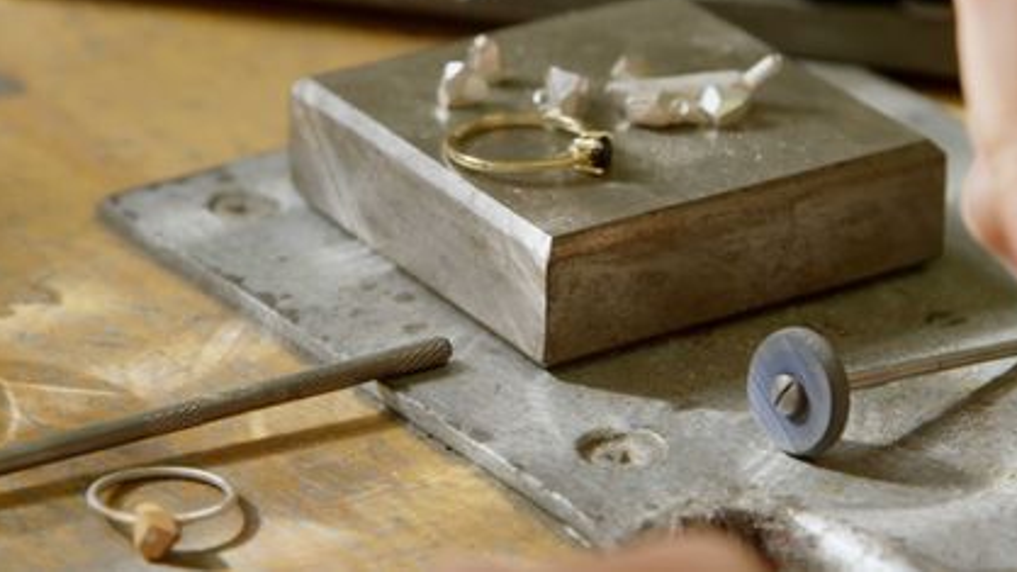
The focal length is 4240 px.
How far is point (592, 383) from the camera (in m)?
0.530
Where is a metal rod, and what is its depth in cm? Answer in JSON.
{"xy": [945, 361], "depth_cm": 52.7}
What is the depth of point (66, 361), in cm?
54.0
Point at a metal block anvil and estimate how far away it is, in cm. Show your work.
Position in the image: (631, 217)
Edges: (295, 174), (942, 203)
Size in the image = √((942 - 295)² + (203 - 174)²) = 648 px
True size ≈ 8.3 cm
Depth = focal length · true size / size in the image = 4240 · 8.3 / 648 = 54.3 cm
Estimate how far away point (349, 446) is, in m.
0.520
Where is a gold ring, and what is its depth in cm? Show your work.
Position in the image: (570, 159)
Edges: (446, 142), (611, 149)
Size in the image = √((611 - 446)² + (149 - 142)²) = 165 px
True size ≈ 2.1 cm
Depth = focal length · true size / size in the image = 4240 · 2.1 / 165 = 54.0 cm
